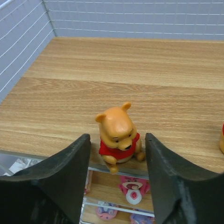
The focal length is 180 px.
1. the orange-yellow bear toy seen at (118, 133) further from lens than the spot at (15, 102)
no
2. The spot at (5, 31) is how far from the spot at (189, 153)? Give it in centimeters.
Roughly 22.2 cm.
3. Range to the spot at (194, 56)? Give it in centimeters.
The camera is 21.5 cm from the spot at (194, 56).
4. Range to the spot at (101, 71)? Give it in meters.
Looks like 0.218 m.
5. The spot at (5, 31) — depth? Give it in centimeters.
Roughly 20.5 cm from the viewpoint.
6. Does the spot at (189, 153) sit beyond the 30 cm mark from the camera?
no
